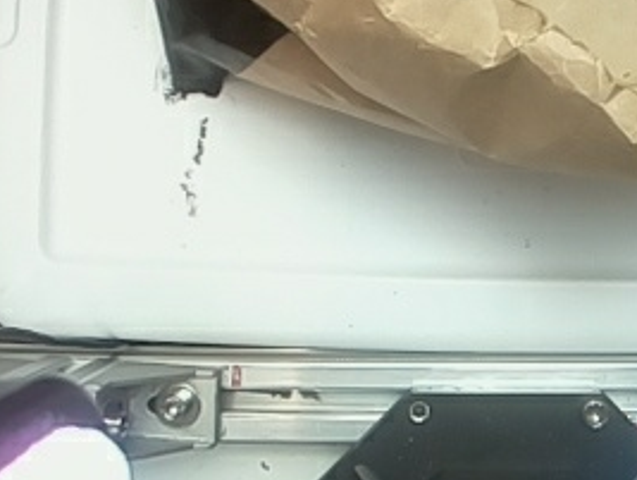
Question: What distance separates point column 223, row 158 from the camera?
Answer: 29 cm

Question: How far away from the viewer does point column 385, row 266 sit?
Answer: 28 cm

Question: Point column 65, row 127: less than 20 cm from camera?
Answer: no

